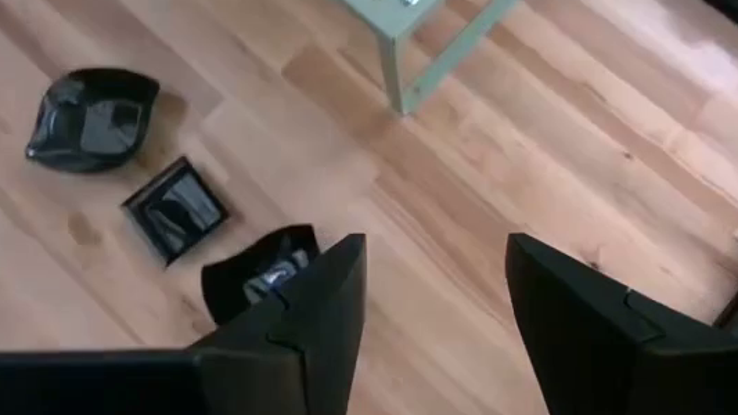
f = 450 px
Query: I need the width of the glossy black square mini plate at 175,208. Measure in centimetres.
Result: Around 5.6 centimetres, I'd say.
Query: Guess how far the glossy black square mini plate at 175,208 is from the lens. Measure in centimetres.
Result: Close to 34.2 centimetres.
